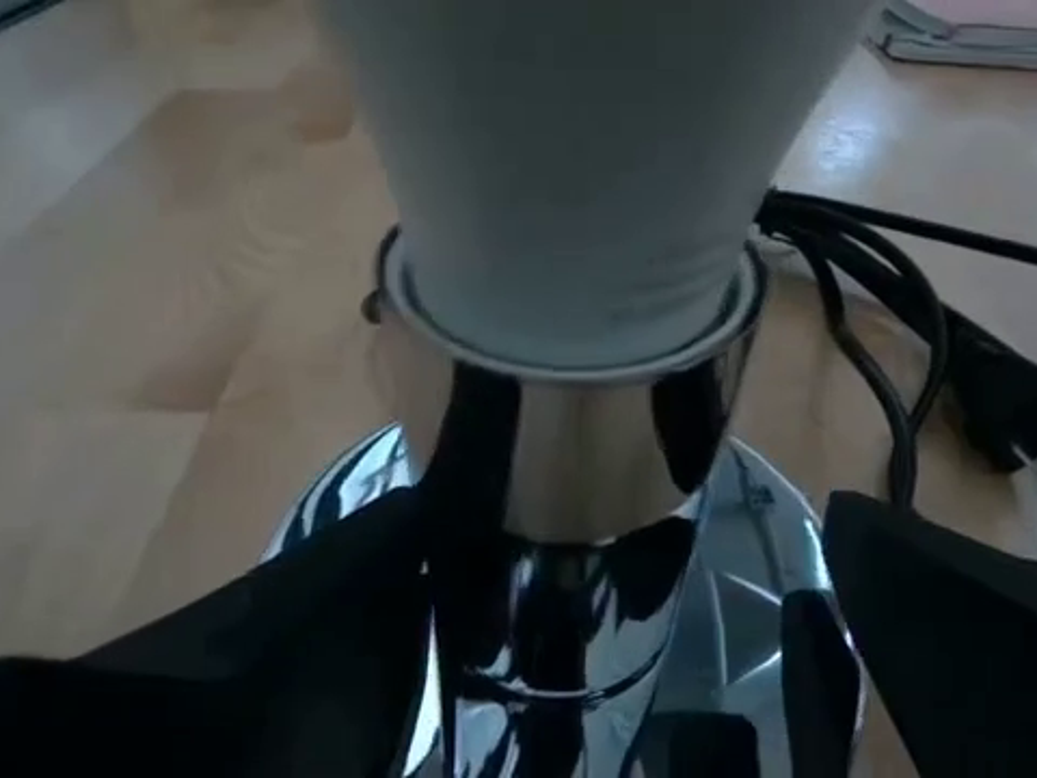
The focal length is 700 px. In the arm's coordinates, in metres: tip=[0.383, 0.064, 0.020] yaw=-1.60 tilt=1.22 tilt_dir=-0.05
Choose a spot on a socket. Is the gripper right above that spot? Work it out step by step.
Socket: at (564, 539)
Going straight down, the gripper lands at: (602, 629)
Error right in the image ≈ -0.010 m
Error up in the image ≈ -0.016 m, ignoring height (the point only appears above the landing spot because of the viewpoint)
Image right, in the arm's axes = (cos(yaw), sin(yaw)) = (cos(-1.60), sin(-1.60)) = (-0.029, -1.000)
Image up, in the arm's axes = (-sin(yaw), cos(yaw)) = (1.000, -0.029)
Move = error right × image right + error up × image up = -0.010 × (-0.029, -1.000) + (-0.016) × (1.000, -0.029) = (-0.016, 0.010) m
Goal = tip + move = (0.383, 0.064) + (-0.016, 0.010) = (0.367, 0.074) m
Length of the move = √((-0.016)² + 0.010²) = 0.019 m
Lined up (within 0.02 m)? 0.019 < 0.02, so yes
